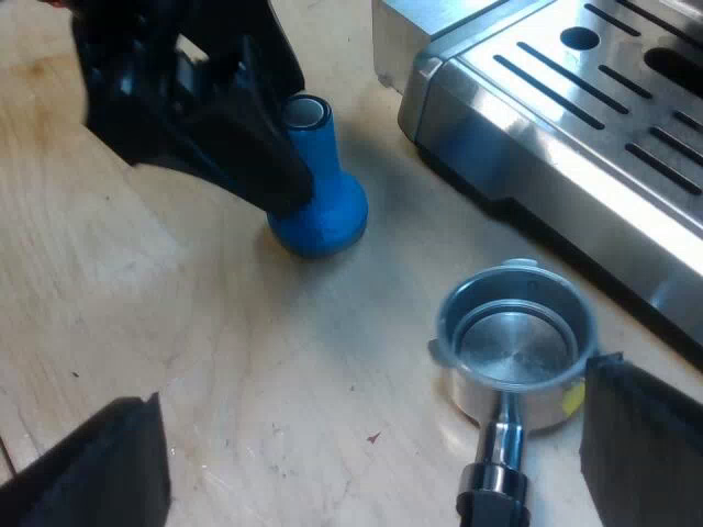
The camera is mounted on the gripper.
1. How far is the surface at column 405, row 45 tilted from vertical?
0°
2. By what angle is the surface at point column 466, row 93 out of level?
32°
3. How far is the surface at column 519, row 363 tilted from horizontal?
7°
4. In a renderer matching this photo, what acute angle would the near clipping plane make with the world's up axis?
53°
